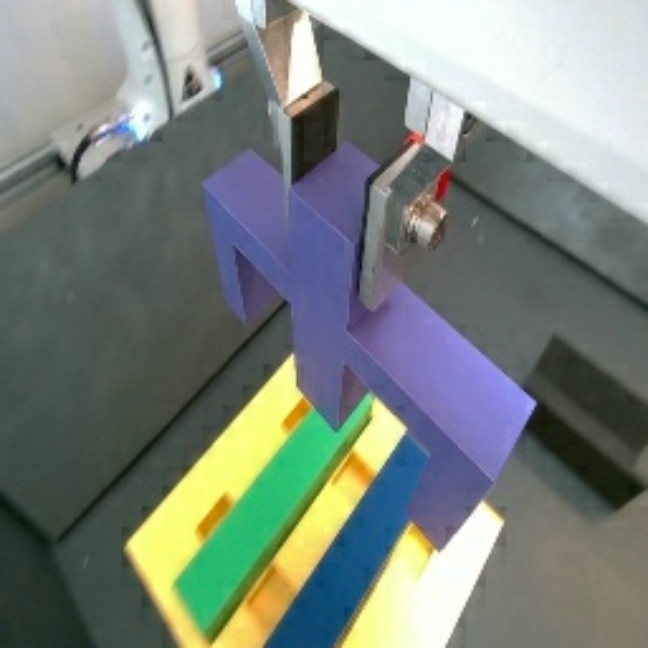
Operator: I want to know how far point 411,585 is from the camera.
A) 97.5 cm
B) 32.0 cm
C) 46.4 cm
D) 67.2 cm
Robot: B
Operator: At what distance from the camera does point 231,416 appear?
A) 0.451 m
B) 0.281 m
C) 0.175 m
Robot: A
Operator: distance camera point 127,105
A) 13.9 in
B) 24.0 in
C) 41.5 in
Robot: B
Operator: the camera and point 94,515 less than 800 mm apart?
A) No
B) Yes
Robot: B
